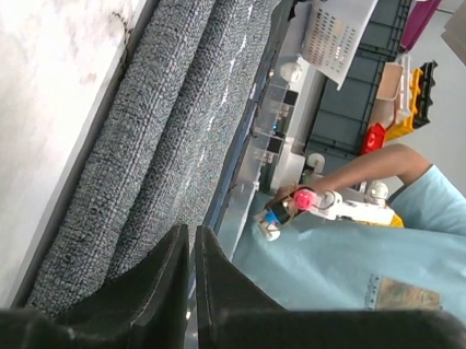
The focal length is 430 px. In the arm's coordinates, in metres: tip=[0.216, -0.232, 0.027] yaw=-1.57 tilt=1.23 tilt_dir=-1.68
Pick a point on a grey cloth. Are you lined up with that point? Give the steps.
Grey cloth: at (154, 162)
Going straight down, the gripper lands at: (141, 220)
Error right in the image ≈ -0.003 m
Error up in the image ≈ 0.043 m
Image right, in the arm's axes = (cos(yaw), sin(yaw)) = (cos(-1.57), sin(-1.57)) = (0.001, -1.000)
Image up, in the arm's axes = (-sin(yaw), cos(yaw)) = (1.000, 0.001)
Move = error right × image right + error up × image up = -0.003 × (0.001, -1.000) + 0.043 × (1.000, 0.001) = (0.043, 0.003) m
Target = tip + move = (0.216, -0.232) + (0.043, 0.003) = (0.259, -0.229) m
Distance to move = √(0.043² + 0.003²) = 0.043 m
Lined up (within 0.02 m)? 0.043 ≥ 0.02, so no
